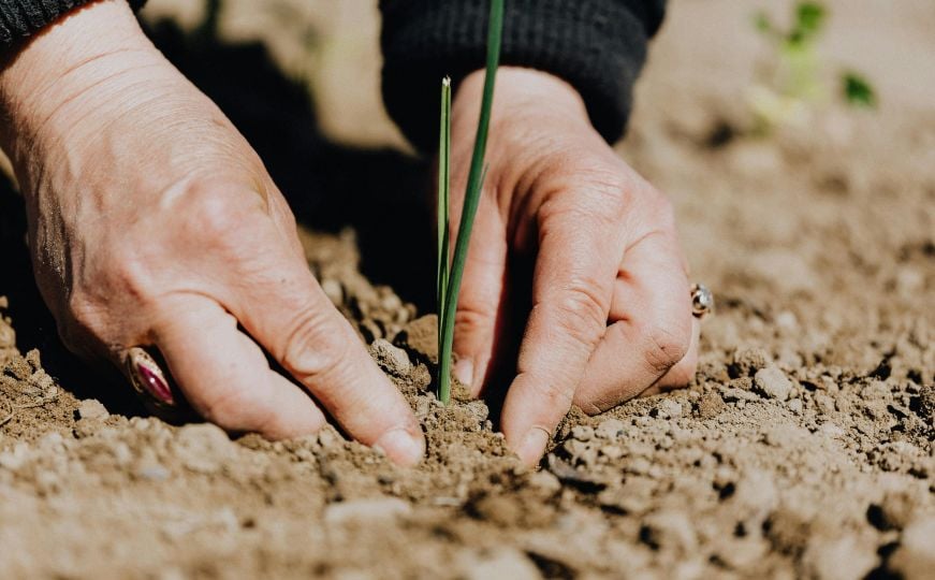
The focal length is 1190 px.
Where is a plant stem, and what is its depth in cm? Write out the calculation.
Pixel: (442, 208)
Opposite edges: (440, 350), (447, 77)
Apparent size = √((447 − 440)² + (350 − 77)²) = 273 px
True size ≈ 8.8 cm
Distance from the camera = focal length × true size / apparent size = 1190 × 8.8 / 273 = 38.4 cm
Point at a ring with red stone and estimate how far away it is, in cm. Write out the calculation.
Pixel: (148, 377)
Opposite edges: (127, 349), (170, 406)
Apparent size = √((170 − 127)² + (406 − 349)²) = 71 px
True size ≈ 2.2 cm
Distance from the camera = focal length × true size / apparent size = 1190 × 2.2 / 71 = 36.9 cm
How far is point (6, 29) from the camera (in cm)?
40.1
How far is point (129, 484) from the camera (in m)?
0.340
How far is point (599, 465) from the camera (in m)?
0.375
